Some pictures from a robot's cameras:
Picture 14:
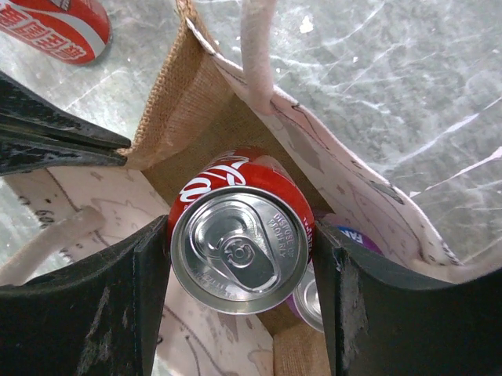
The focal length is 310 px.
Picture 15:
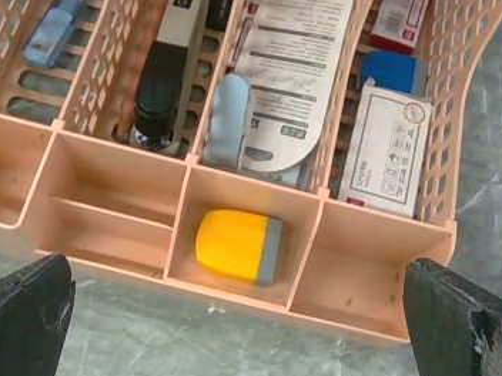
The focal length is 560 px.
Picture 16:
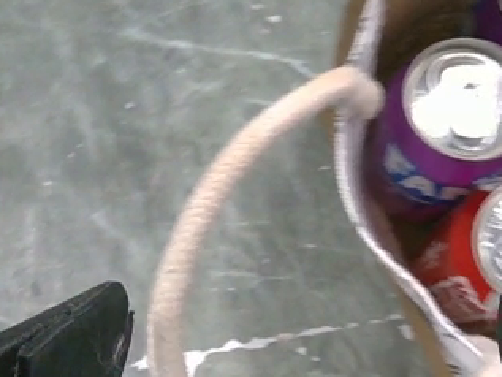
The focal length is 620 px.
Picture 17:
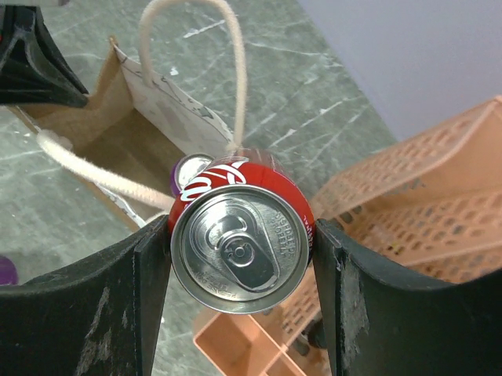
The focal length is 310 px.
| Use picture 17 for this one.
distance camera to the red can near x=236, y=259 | 11.9 cm. |
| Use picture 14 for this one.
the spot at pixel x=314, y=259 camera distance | 13.6 cm. |
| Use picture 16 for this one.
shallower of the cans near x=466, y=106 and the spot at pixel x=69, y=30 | The cans near x=466, y=106. |
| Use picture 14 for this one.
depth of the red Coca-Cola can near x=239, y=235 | 11.8 cm. |
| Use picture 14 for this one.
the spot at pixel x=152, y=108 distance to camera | 13.2 cm. |
